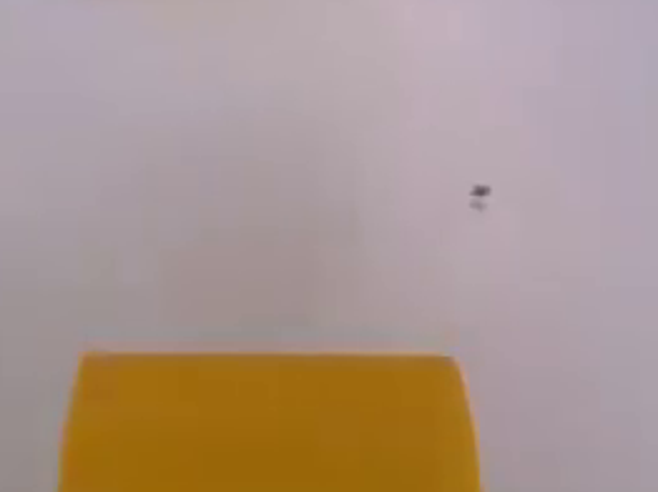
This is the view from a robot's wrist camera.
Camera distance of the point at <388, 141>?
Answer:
Approx. 131 millimetres.
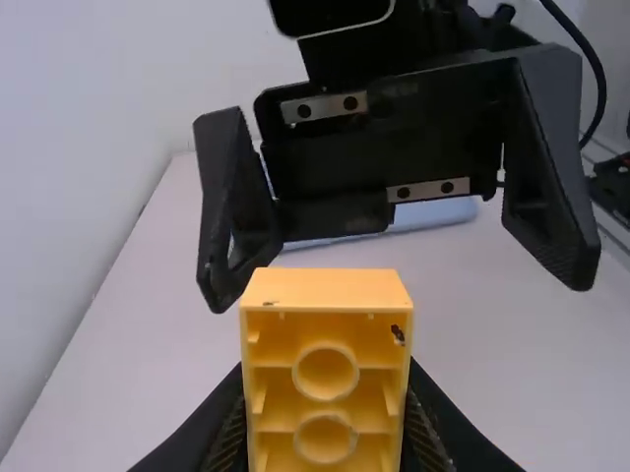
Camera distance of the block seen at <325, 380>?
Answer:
Approx. 72 millimetres.
